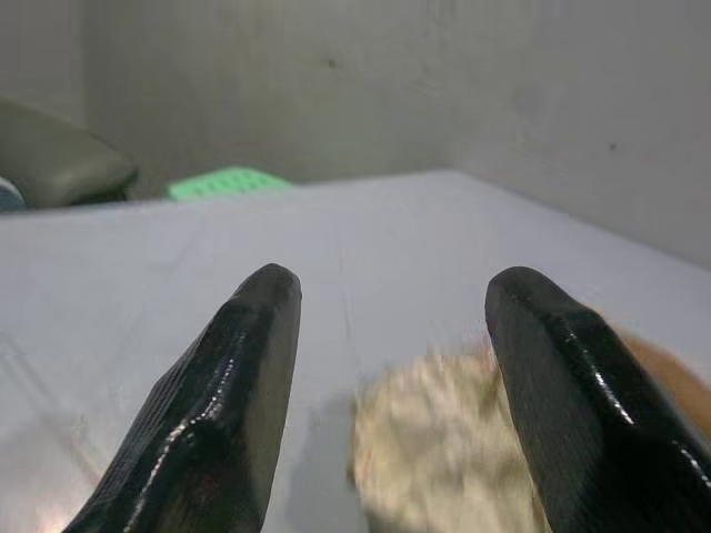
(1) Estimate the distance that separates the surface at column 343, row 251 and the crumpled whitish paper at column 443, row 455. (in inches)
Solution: 8.5
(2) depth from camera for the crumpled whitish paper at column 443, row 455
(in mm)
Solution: 158
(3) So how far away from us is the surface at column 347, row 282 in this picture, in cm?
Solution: 31.1
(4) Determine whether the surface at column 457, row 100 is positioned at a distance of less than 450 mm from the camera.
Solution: Nope
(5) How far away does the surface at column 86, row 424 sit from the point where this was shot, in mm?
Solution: 161
